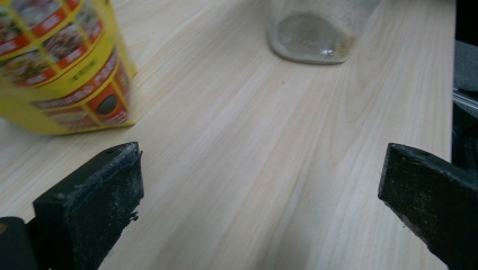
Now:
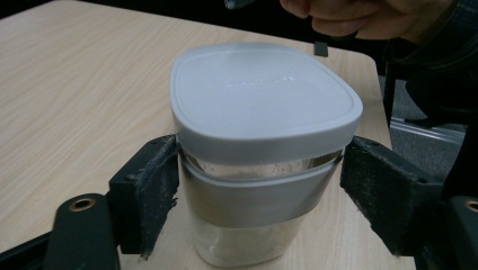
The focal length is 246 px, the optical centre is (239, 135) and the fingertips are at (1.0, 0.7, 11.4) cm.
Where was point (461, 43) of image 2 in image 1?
out of view
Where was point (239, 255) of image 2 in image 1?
[301, 46]
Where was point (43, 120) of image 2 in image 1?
out of view
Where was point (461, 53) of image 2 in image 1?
out of view
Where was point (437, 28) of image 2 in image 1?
out of view
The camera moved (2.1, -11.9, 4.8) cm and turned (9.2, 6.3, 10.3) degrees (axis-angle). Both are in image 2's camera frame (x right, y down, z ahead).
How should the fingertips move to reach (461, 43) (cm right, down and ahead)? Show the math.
In image 1: out of view, so can't triangulate
Depth by eye ≈ 20.0 cm
Right of the camera ≈ 18.3 cm
Down from the camera ≈ -7.6 cm
Offset = (right, down, depth) - fingertips = (18.3, -7.6, 20.0) - (1.0, 0.7, 11.4) = (17.3, -8.3, 8.6) cm
Would closing now pinch that exact spot? no
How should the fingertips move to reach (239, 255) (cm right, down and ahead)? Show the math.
In image 1: (301, 46)
Lens distortion: small
Corrected for the turn = (301, 46) rotated by (-9.2, -6.3, -10.3) degrees = (259, 83)
Shift in y = 83 - 255 = -172 px
Pixels from centre = 83 - 135 = -52 px
Depth = (focal length * move down - pixels from centre * move ahead) / shift = (246 * (-11.9) - (-52) * 4.8) / (-172) = (-2927.4 - (-249.6)) / (-172) = -2677.8 / (-172) = 15.6 cm
Right of the camera = (x - centre x) * depth / focal length = (239 - 239) * 15.6 / 246 = 0.0 cm
Down from the camera = (y - centre y) * depth / focal length = (255 - 135) * 15.6 / 246 = 7.6 cm
Offset = (right, down, depth) - fingertips = (0.0, 7.6, 15.6) - (1.0, 0.7, 11.4) = (-1.0, 6.9, 4.2) cm
Would closing now pinch that exact spot? no
